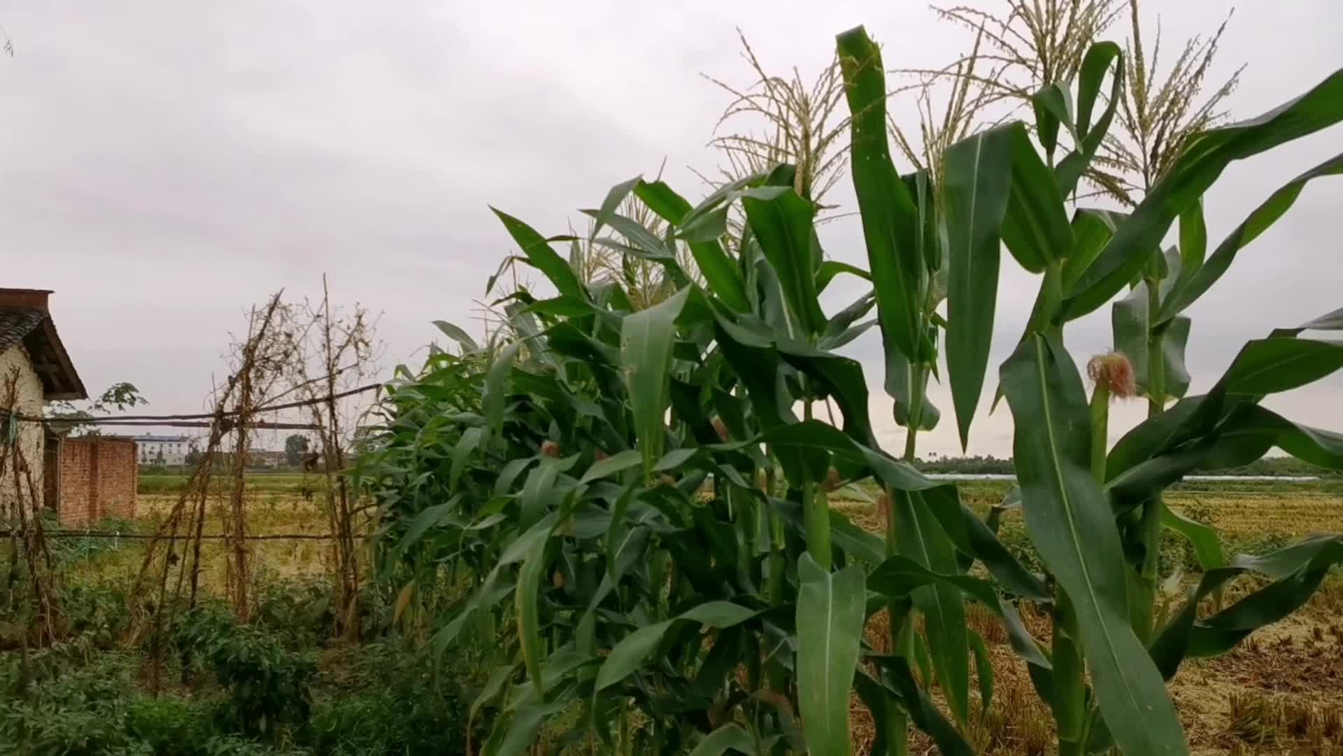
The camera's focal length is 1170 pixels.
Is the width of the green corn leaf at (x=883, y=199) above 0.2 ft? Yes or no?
Yes
